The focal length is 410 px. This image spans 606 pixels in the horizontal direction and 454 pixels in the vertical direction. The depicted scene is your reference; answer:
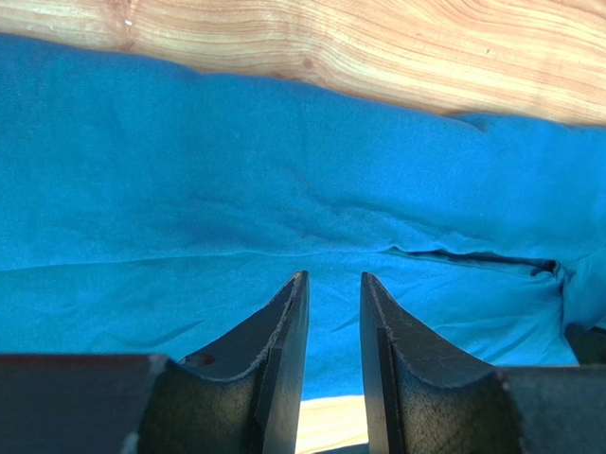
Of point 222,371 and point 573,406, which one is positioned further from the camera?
point 222,371

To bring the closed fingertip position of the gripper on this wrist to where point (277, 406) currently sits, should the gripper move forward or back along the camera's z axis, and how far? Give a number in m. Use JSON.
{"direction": "back", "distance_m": 0.071}

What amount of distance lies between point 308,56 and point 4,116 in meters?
0.141

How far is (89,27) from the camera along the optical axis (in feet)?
0.624

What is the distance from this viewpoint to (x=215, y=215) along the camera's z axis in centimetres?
21.7

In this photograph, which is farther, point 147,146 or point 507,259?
point 507,259

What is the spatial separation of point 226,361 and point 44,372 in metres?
0.039

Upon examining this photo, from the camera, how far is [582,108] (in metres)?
0.295

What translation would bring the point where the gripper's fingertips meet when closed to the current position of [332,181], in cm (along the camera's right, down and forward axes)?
(0.6, -4.6, 8.8)

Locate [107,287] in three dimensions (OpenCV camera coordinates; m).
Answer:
(-0.101, 0.031, 0.221)

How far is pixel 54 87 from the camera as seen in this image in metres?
0.174

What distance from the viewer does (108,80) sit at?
177 millimetres

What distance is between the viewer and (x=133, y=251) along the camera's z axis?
7.97 inches

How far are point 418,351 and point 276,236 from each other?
16.0cm

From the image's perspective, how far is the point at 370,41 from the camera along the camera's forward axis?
0.753 ft

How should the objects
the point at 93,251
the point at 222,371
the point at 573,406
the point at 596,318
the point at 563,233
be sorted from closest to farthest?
the point at 573,406 < the point at 222,371 < the point at 93,251 < the point at 563,233 < the point at 596,318

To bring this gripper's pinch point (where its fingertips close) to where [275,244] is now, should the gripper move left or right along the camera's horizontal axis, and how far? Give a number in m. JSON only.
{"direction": "left", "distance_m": 0.027}

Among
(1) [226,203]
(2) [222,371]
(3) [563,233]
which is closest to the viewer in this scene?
(2) [222,371]

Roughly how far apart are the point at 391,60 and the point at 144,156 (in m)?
0.147

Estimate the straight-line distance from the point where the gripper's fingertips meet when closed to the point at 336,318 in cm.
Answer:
12.7

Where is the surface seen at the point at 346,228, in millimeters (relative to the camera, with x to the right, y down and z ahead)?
(26, 1, 245)

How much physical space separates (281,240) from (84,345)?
0.118 meters

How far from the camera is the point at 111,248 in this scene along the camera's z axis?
19.9cm

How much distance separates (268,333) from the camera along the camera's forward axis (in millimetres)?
89

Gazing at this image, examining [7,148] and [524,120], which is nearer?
[7,148]

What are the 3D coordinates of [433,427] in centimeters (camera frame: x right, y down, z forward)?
(1.7, 2.6, 5.1)

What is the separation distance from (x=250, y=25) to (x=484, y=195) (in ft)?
0.603
